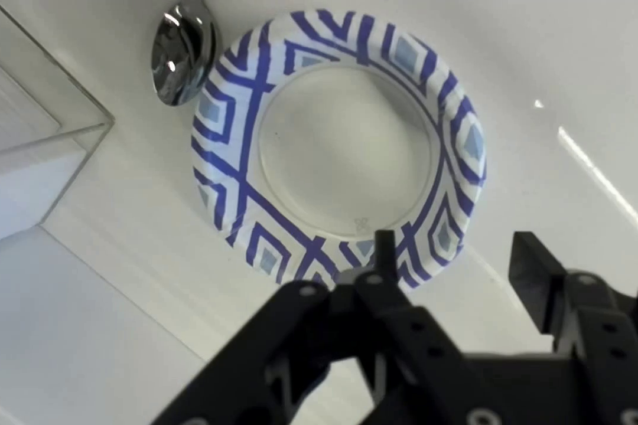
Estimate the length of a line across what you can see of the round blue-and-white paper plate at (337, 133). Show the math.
Real size ≈ 14.4 cm
Opposite edges: (192, 142), (484, 154)
Apparent size = √((484 - 192)² + (154 - 142)²) = 292 px
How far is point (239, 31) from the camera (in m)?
0.229
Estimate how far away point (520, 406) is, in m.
0.083
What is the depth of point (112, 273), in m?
0.318
